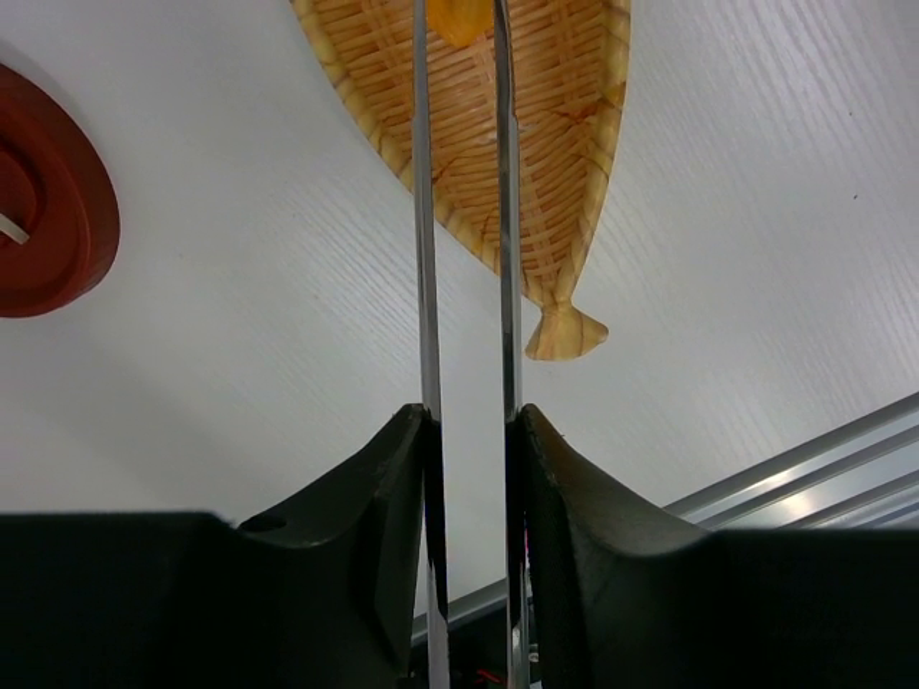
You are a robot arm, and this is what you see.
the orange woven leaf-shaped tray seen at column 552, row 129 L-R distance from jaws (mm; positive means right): 29
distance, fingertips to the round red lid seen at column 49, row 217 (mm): 217
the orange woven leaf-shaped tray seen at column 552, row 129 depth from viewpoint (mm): 206
